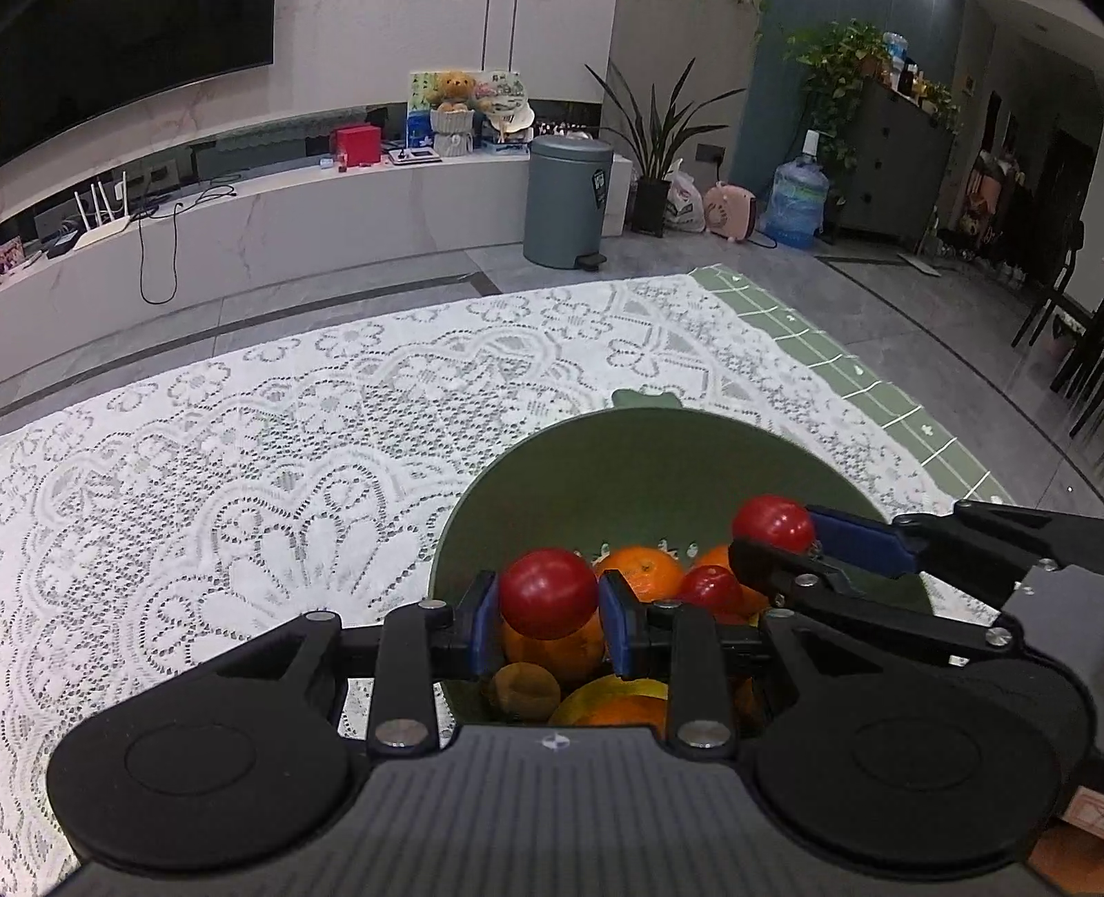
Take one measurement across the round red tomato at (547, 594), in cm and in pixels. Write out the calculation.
True size: about 2.7 cm
Edge pixels: (546, 548), (549, 639)
Apparent size = sqrt((549 - 546)^2 + (639 - 548)^2) = 91 px
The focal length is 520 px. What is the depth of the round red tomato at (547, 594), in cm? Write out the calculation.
Depth = focal length * true size / apparent size = 520 * 2.7 / 91 = 15.4 cm
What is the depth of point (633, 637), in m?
0.10
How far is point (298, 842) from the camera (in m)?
0.04
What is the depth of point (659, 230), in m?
1.88
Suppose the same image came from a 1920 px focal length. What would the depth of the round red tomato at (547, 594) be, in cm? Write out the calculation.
Depth = focal length * true size / apparent size = 1920 * 2.7 / 91 = 57.0 cm
